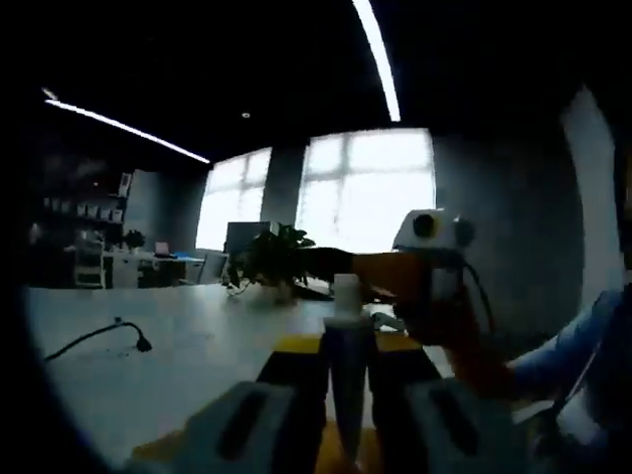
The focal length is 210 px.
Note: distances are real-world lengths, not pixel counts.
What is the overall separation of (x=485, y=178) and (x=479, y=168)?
0.14 metres

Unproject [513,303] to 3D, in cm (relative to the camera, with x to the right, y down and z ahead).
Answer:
(218.2, 73.8, 150.4)

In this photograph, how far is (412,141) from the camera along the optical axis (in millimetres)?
2325

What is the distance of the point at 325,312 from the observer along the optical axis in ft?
2.72

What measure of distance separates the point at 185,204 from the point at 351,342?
5093 millimetres

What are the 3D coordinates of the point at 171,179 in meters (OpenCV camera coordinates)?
(-3.550, -1.394, 4.156)

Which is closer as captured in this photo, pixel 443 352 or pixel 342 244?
pixel 443 352

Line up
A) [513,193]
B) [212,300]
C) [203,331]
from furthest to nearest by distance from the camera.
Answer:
[513,193] → [212,300] → [203,331]

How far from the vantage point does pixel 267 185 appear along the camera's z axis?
123.65 inches

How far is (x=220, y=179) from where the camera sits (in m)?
3.73

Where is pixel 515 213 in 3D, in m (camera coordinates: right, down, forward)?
(2.225, -0.291, 1.586)

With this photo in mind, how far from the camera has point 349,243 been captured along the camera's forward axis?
255.3 cm

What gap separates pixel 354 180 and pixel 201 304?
2322 millimetres

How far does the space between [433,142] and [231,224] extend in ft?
9.81

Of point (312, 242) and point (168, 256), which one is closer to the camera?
point (312, 242)

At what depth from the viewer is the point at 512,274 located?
1.56 m

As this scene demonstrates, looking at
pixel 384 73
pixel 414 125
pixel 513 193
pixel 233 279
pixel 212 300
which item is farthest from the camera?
pixel 414 125

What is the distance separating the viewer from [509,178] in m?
1.64

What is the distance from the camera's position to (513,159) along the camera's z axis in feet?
5.26

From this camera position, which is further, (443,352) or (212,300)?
(212,300)

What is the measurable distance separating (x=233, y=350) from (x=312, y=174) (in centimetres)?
272.2

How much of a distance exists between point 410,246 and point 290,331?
497mm

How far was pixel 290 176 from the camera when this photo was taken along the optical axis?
9.780 ft
